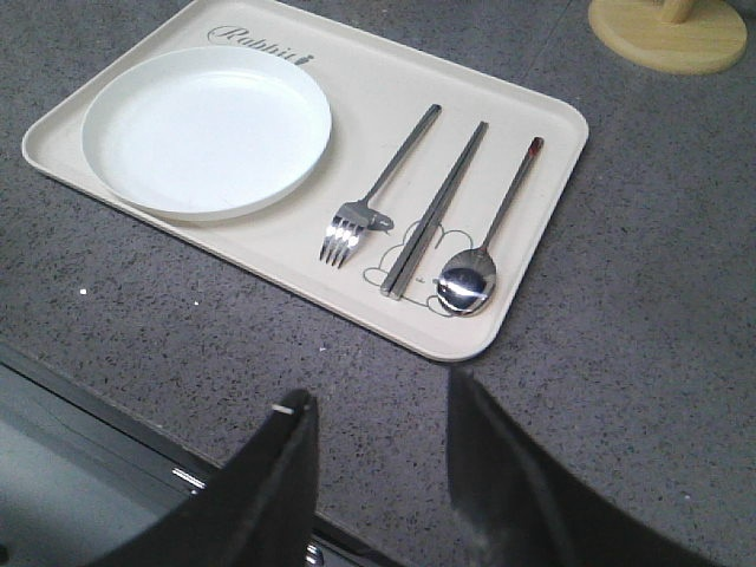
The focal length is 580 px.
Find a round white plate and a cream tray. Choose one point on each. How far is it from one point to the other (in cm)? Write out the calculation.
Round white plate: pixel (207, 129), depth ≈ 45.9 cm
Cream tray: pixel (354, 72), depth ≈ 51.2 cm
Difference in the image plane ≈ 13.0 cm
Depth difference = 51.2 - 45.9 = 5.3 cm
Total distance = √(difference in the image plane² + depth difference²) = √(13.0² + 5.3²) = 14.0 cm
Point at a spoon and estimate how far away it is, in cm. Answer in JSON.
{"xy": [484, 241], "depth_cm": 40.7}
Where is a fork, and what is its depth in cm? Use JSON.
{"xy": [353, 216], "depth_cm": 41.2}
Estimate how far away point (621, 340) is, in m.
0.372
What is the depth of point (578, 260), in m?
0.407
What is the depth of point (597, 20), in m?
0.566
